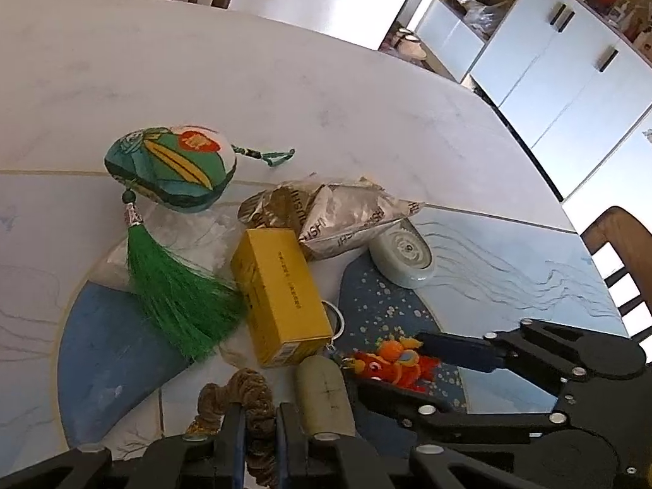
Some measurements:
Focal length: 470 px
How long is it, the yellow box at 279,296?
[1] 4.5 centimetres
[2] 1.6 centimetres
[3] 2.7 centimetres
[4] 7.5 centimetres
[4] 7.5 centimetres
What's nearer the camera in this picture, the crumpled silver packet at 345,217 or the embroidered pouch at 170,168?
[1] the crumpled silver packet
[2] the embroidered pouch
[2] the embroidered pouch
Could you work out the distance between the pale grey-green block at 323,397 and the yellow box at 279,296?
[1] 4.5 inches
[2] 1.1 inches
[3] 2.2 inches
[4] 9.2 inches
[3] 2.2 inches
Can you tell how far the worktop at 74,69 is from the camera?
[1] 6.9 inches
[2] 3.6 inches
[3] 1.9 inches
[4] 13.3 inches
[4] 13.3 inches
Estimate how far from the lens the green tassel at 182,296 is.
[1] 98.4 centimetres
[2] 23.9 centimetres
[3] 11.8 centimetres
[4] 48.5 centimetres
[2] 23.9 centimetres
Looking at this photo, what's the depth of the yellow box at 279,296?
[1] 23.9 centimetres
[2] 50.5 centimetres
[1] 23.9 centimetres
